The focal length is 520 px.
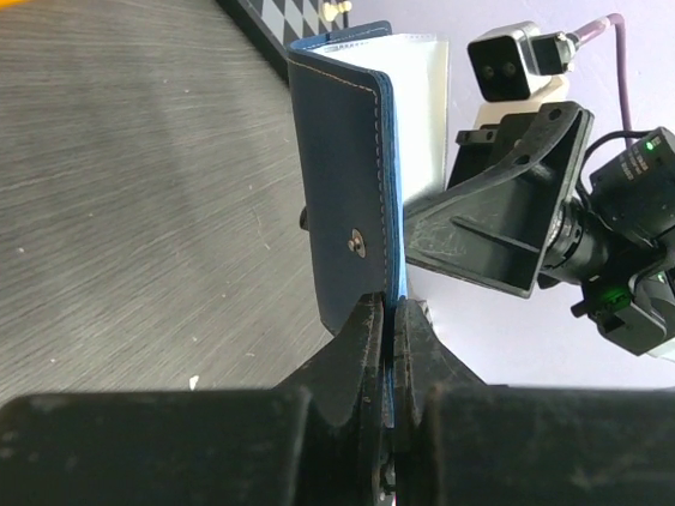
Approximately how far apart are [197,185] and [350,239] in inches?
9.91

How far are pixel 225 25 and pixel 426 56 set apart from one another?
0.313 metres

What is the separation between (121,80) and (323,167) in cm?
23.0

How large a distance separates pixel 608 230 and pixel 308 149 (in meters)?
0.240

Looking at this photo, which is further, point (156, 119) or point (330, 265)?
point (156, 119)

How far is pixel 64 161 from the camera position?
0.922 feet

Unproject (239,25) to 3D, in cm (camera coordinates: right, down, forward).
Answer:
(-8.6, -20.2, 46.5)

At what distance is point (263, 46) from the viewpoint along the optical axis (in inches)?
19.10

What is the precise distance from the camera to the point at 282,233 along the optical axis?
0.473 meters

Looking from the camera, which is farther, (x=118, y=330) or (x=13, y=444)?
(x=118, y=330)

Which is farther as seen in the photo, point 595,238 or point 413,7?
point 413,7

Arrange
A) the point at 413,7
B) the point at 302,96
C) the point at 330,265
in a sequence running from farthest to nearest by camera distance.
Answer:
the point at 413,7, the point at 330,265, the point at 302,96

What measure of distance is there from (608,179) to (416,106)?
0.174 m

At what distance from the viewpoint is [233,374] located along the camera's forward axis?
374mm

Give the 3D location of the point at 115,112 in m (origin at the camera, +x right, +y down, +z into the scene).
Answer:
(-0.130, -0.083, 0.318)

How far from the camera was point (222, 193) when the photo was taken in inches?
15.78

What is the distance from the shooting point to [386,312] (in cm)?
12.9

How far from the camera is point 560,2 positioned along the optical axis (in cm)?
65.7

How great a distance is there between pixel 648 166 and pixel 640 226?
3.6 centimetres

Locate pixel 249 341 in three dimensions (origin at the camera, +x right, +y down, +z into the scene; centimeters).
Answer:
(-6.5, 6.6, 40.1)

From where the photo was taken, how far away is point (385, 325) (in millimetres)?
123

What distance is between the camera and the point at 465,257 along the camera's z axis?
23.7cm

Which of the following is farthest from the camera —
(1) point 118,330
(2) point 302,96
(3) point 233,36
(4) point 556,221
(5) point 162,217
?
(3) point 233,36
